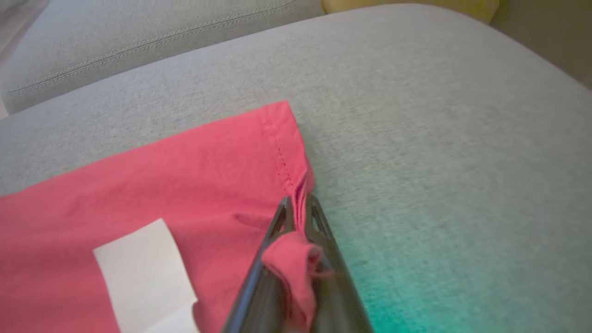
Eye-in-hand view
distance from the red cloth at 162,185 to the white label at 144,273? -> 4 cm
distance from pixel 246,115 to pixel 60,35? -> 43 cm
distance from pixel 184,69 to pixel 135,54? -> 20 cm
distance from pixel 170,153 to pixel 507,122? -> 20 cm
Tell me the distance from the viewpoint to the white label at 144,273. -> Depth: 10 cm.
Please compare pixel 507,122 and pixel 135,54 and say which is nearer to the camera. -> The closer one is pixel 507,122.
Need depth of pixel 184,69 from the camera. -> 20 cm or so.
